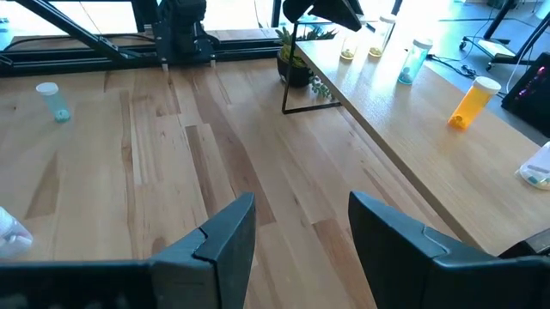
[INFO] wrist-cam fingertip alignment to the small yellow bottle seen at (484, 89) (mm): right: 210; up: 16
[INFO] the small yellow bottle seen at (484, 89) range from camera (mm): 301
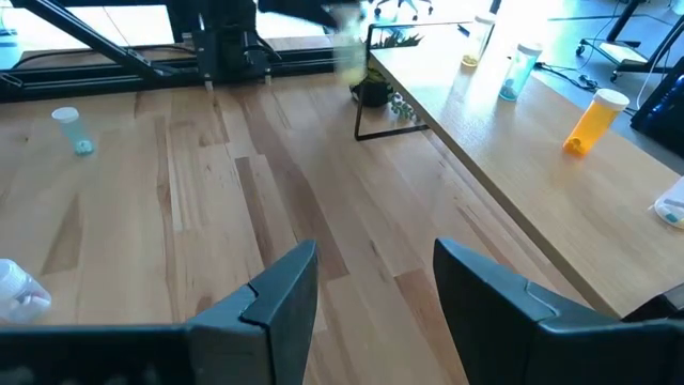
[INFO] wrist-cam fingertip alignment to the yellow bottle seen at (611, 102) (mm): right: 216; up: 25
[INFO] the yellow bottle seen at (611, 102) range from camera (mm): 297
